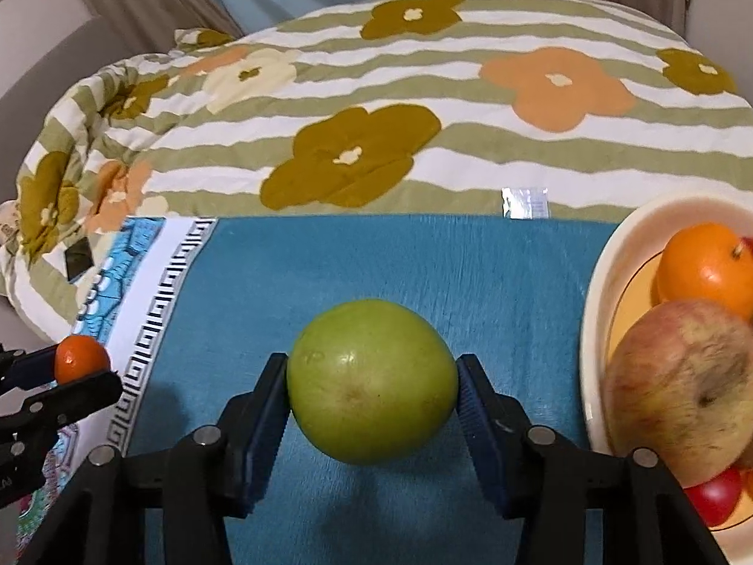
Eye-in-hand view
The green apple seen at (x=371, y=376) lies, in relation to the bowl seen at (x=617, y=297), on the left side of it in the image.
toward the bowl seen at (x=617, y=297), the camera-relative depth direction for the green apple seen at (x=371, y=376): farther
